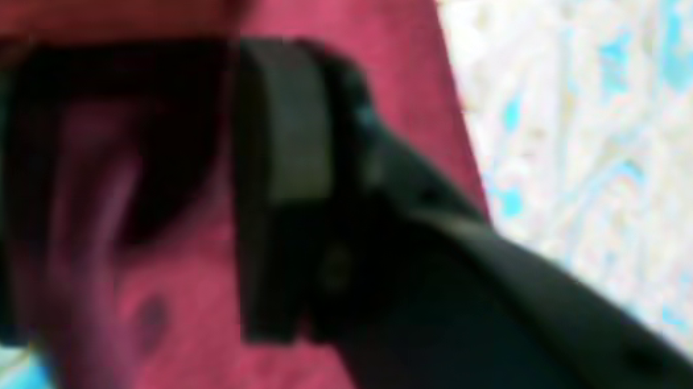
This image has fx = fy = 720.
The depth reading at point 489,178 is 23.6 cm.
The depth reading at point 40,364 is 12.0 cm.
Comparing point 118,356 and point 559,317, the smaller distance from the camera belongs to point 559,317.
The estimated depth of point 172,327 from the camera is 13.5 cm.
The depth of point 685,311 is 45.6 cm.
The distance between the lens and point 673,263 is 41.5 cm.
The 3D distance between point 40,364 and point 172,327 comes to 2.6 cm.
